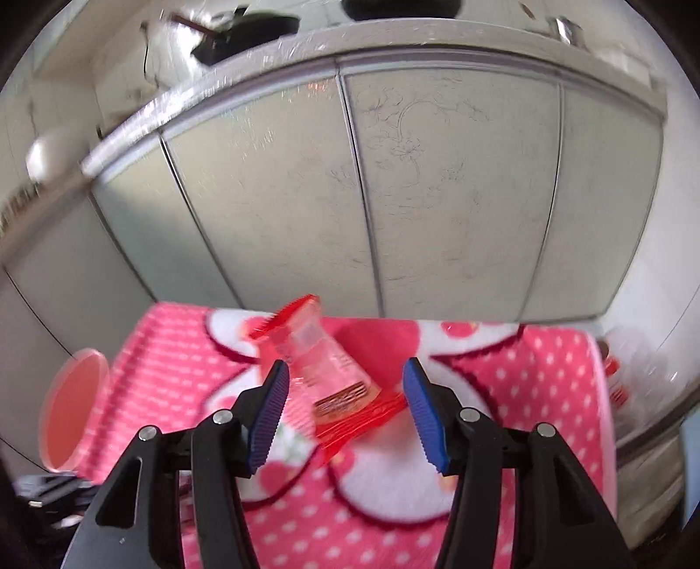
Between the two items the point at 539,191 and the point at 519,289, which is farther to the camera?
the point at 519,289

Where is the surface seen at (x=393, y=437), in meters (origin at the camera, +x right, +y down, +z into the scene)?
(0.030, 0.092, 0.159)

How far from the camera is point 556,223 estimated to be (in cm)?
44.4

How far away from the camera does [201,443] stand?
0.061 metres

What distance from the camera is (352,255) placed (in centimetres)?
58.8

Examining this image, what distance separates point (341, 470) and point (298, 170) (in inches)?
18.75

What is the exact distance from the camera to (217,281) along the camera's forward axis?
0.693 m

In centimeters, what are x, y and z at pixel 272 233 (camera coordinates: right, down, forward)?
(-16.6, -14.2, 56.7)

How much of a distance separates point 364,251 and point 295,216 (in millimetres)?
163

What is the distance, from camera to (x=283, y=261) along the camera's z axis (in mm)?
619

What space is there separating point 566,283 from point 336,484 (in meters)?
0.734

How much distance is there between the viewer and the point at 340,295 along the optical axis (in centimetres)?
68.0

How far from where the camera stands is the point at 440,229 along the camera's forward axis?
51.2cm

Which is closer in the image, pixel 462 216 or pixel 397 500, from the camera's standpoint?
pixel 397 500

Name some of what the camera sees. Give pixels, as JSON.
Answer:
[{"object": "plastic bottle", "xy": [621, 372]}]

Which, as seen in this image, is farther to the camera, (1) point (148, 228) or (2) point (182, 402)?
(1) point (148, 228)

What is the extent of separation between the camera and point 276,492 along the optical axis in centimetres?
14.6

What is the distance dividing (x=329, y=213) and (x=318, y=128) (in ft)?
0.573
